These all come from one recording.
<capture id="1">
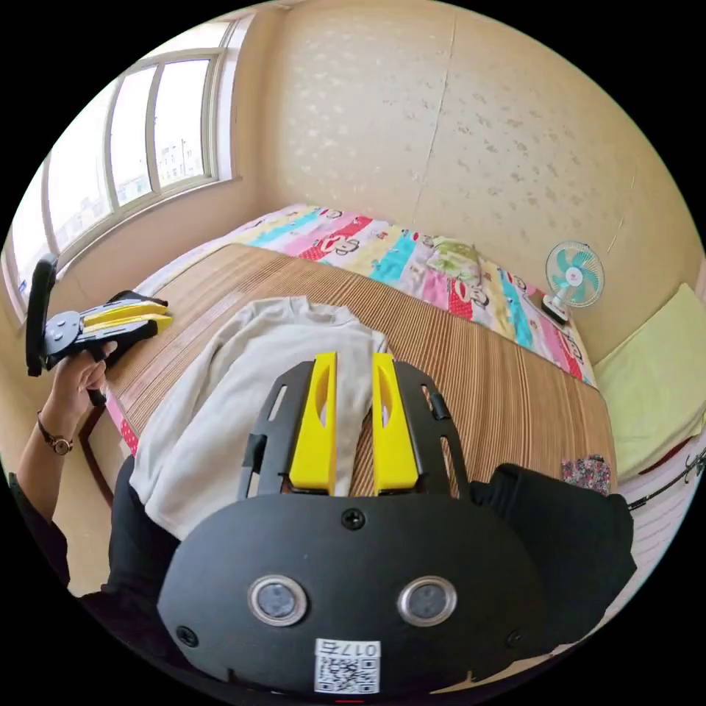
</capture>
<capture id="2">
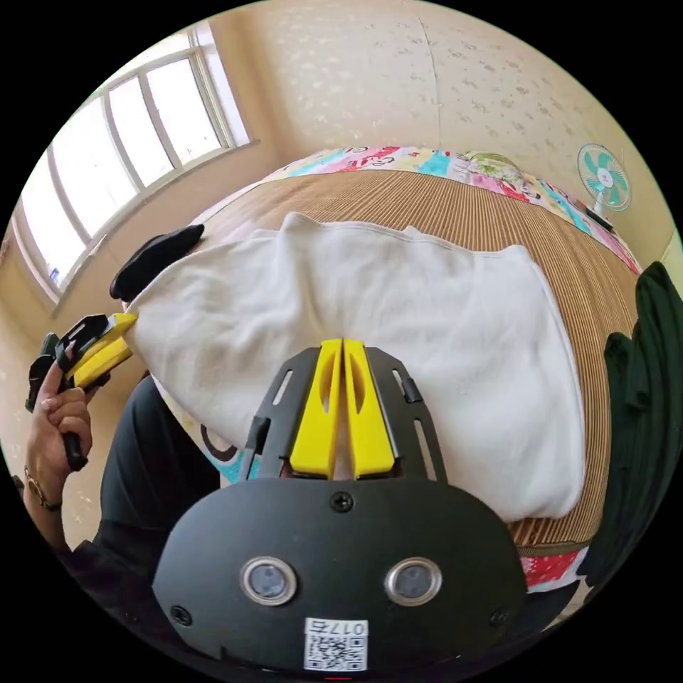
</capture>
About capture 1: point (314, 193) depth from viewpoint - 1199 millimetres
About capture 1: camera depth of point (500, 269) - 997 millimetres
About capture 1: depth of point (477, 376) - 492 millimetres
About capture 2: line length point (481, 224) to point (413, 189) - 224 millimetres
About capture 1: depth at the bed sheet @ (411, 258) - 885 millimetres
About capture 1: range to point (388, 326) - 575 millimetres
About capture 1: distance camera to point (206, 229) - 1056 millimetres
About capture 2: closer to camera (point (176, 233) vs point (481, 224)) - Point (481, 224)
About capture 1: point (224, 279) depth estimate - 645 millimetres
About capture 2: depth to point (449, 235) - 268 millimetres
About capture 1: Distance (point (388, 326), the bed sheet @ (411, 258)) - 527 millimetres
